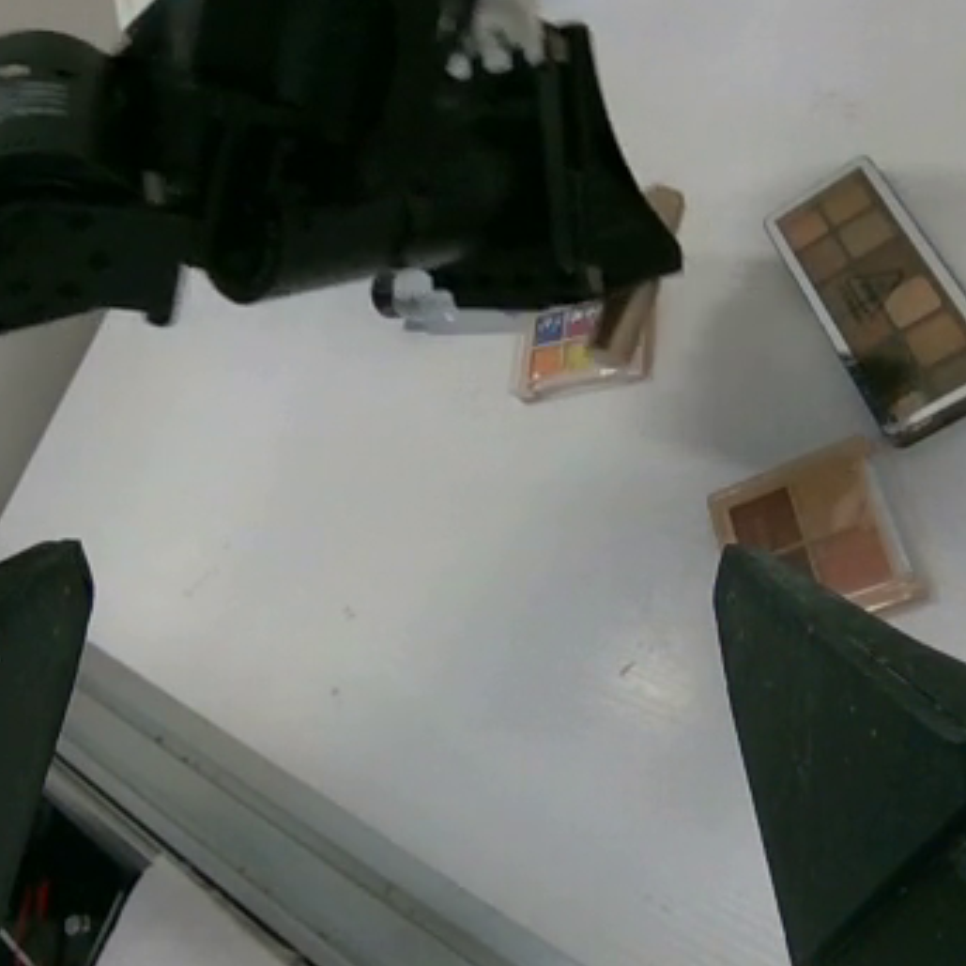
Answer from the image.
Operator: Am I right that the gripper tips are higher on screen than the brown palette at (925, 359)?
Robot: No.
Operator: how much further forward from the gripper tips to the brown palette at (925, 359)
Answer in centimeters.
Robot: Roughly 21.1 cm.
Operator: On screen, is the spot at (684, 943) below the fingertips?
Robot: Yes.
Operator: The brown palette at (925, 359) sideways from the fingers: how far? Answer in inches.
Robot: 7.5 in to the right, more or less.
